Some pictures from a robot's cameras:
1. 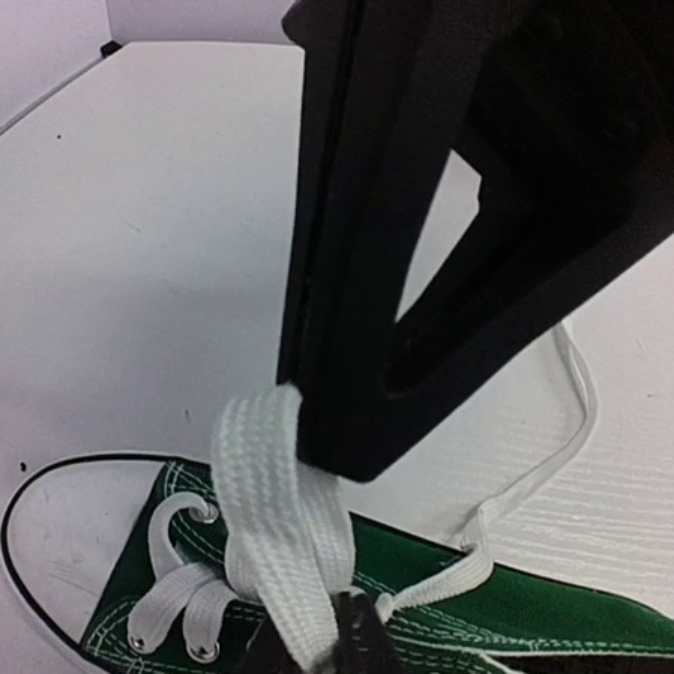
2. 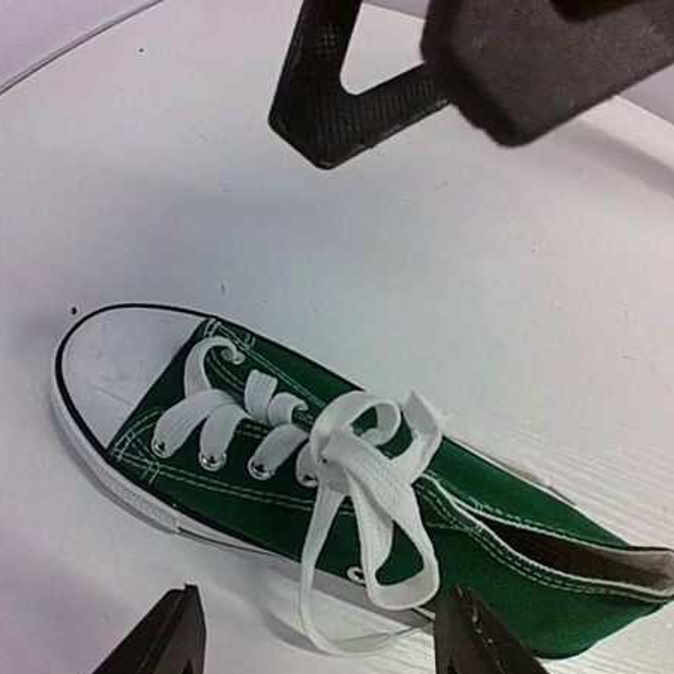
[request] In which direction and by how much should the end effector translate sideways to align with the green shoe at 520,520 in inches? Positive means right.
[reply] 2.6
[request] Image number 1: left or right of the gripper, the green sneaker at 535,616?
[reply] right
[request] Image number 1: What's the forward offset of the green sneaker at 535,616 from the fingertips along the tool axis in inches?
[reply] 0.9
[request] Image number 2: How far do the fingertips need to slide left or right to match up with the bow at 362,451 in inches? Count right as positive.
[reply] 0.3
